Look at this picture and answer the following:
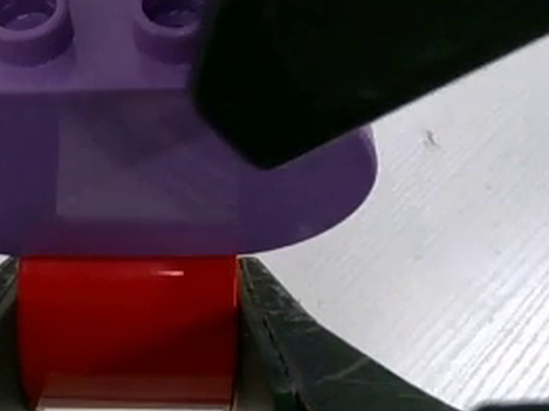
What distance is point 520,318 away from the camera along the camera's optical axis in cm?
35.6

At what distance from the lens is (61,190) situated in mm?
98

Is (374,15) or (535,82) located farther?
(535,82)

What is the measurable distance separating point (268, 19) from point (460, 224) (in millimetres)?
308

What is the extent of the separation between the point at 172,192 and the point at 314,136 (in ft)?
0.107

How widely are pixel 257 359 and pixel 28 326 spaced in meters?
0.038

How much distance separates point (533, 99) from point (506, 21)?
0.325m

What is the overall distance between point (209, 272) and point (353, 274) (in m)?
0.231

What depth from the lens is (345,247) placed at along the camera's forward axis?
34.6cm

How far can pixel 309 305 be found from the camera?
33.9cm

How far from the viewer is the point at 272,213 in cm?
10.4

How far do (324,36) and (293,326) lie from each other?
2.07 inches

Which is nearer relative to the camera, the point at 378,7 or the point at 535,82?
the point at 378,7

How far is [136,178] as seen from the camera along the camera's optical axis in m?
0.096

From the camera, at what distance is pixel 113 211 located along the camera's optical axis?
0.103 m

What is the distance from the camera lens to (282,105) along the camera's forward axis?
2.65 inches

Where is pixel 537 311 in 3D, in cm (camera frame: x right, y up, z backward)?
(10.8, -4.4, -35.8)

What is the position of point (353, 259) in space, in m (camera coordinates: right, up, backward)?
(0.032, -0.022, -0.346)

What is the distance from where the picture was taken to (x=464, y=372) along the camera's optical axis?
347 mm

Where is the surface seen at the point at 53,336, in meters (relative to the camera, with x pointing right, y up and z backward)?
(-0.032, -0.019, -0.117)
